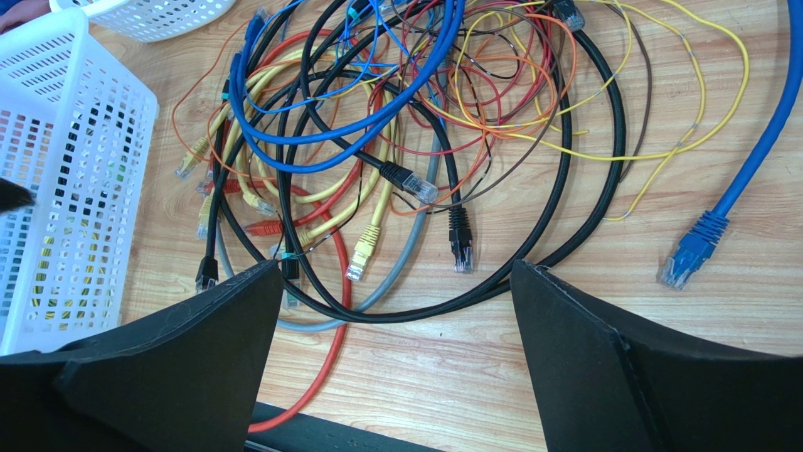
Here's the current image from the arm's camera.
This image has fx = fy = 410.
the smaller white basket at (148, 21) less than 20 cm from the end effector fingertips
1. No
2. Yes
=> 1. No
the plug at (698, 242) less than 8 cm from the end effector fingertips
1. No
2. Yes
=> 1. No
